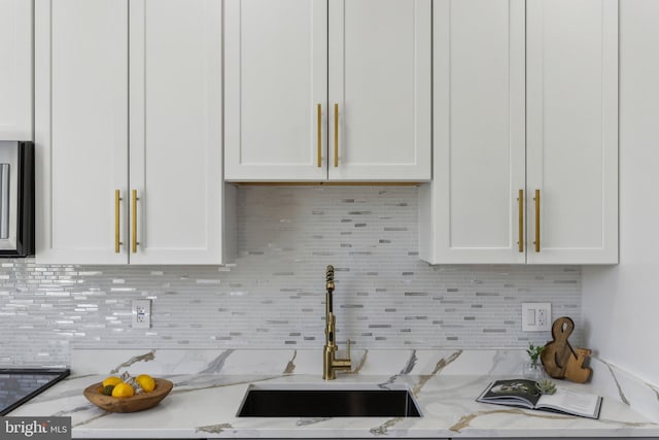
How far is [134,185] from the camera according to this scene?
1.92 m

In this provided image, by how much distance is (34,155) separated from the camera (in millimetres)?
1922

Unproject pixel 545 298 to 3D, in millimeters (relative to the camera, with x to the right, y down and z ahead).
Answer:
(872, 316, 2258)

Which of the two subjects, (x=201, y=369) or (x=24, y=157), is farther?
(x=201, y=369)

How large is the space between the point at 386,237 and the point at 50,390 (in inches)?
53.7

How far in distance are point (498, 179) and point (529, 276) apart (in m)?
0.54

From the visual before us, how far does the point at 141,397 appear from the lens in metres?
1.76

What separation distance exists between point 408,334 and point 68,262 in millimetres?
1297

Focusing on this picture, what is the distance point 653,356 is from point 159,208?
1675mm

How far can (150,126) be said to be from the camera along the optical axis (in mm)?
1923

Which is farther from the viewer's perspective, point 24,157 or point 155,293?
point 155,293

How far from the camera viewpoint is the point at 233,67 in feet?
6.32

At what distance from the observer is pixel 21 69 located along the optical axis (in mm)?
1907

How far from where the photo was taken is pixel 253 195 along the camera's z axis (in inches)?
88.5

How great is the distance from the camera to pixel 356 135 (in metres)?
1.93

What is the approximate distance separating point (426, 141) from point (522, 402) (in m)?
0.92

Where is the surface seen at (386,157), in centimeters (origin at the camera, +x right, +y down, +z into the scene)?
(20, -22, 193)

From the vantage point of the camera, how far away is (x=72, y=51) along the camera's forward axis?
192cm

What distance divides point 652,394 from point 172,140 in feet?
5.72

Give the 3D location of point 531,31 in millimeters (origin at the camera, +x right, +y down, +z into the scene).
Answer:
(702, -653, 1938)
